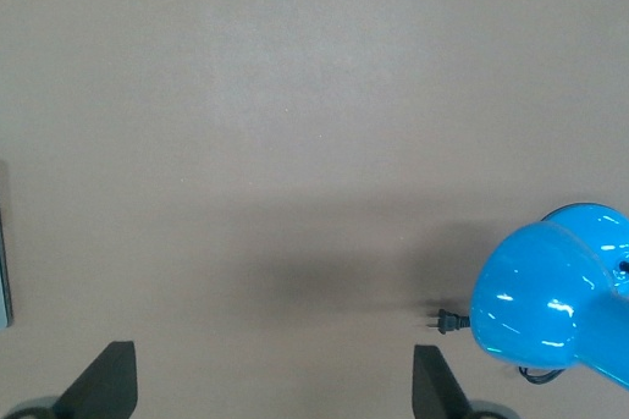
Query: Checking alignment with the blue desk lamp at (x=553, y=307): does the arm go left or right?
Result: Right, no doubt.
Query: Is the blue desk lamp at (x=553, y=307) still farther away than 7.8 cm along the line the tool tip is pointing? (Y/N)
Result: Y
